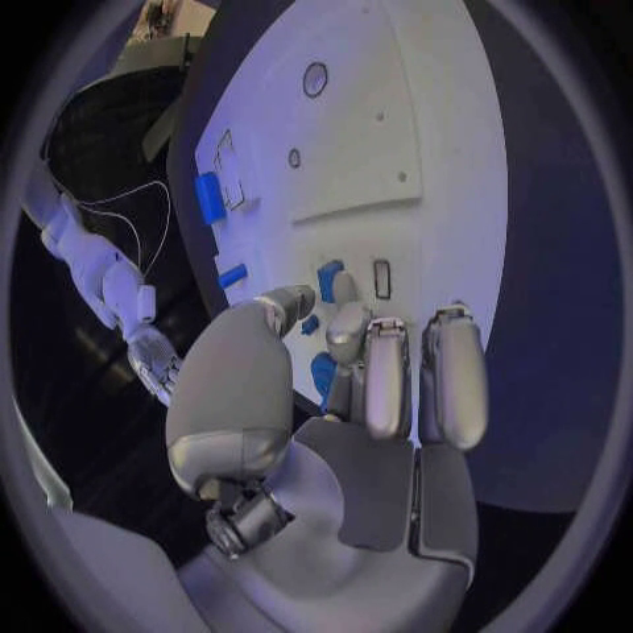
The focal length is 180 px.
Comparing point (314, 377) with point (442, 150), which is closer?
point (442, 150)

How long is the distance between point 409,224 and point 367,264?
37 millimetres

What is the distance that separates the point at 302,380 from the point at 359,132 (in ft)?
0.896

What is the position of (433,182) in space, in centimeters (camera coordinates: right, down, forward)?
(6.5, -6.1, 7.9)

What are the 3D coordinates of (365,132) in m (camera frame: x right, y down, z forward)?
(0.028, -0.088, 0.083)

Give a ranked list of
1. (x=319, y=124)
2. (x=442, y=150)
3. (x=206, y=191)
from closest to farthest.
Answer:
(x=442, y=150), (x=319, y=124), (x=206, y=191)

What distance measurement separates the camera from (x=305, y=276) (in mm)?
170

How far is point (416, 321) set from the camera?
0.117 meters

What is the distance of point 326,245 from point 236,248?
0.163 metres

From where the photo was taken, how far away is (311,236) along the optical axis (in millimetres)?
148

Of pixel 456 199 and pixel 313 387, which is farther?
pixel 313 387

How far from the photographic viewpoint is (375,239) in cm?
11.3

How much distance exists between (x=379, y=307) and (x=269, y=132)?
15.5 centimetres

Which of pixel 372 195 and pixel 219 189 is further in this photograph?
pixel 219 189

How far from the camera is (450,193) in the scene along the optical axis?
0.075m

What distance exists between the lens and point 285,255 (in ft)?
0.586

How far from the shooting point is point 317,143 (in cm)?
10.3

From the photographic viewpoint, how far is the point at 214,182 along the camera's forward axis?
19.7cm

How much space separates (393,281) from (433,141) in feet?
0.250

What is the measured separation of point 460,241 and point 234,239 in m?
0.264

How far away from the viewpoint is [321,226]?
139 mm

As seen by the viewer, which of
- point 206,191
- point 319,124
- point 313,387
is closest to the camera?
point 319,124

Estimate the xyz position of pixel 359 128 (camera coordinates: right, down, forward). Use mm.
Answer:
(24, -92, 84)
